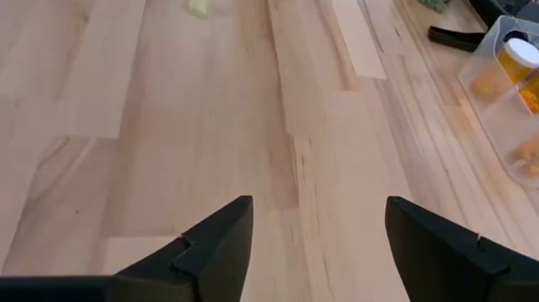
What distance is the round white cap located at (521, 51) from the camera at? Use cm.
36.3
How much lateral travel brings the tool tip in line with the round white cap located at (521, 51)? Use cm. Use signs: + is right.
24.7
Identify whether the end effector should move up or down in the wrist image to point at the round white cap located at (521, 51).
up
